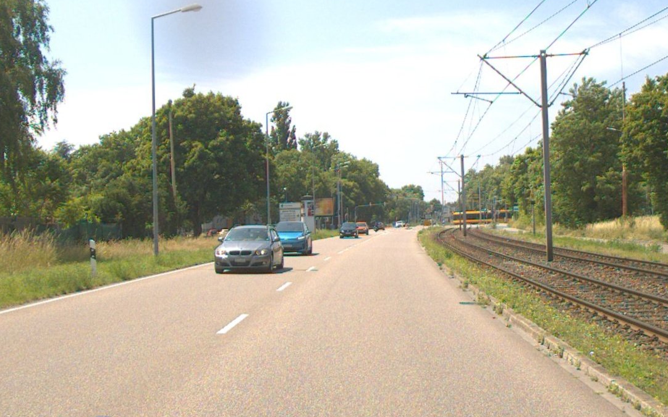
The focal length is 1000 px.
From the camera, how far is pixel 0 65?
36.3 meters

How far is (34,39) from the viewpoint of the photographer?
40.5m

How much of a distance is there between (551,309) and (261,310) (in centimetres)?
491

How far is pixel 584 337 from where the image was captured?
11.8m

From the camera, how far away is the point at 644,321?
13.9 metres

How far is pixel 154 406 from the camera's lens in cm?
827

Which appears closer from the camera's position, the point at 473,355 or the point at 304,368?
the point at 304,368

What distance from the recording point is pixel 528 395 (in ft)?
28.8

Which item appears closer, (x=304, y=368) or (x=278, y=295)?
(x=304, y=368)

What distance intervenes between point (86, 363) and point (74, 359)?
284mm

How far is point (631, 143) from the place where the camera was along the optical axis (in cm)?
6212

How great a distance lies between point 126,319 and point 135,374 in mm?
5729

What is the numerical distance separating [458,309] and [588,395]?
888cm

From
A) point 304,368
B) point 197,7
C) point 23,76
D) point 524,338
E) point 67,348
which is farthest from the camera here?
point 23,76

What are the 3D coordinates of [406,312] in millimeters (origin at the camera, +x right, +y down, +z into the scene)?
(1227, 1693, 16901)

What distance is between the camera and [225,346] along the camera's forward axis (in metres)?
12.3

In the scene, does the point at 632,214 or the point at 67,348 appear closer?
the point at 67,348

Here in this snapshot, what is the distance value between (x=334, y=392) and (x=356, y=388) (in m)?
0.27

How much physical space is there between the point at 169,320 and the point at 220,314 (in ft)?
4.51

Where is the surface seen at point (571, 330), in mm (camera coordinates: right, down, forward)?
(3104, 1526, 12885)

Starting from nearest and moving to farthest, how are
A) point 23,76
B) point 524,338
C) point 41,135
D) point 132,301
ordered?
point 524,338, point 132,301, point 23,76, point 41,135

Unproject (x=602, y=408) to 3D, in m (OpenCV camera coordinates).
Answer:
(2.22, 1.57, 8.13)

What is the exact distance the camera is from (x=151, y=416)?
786 cm
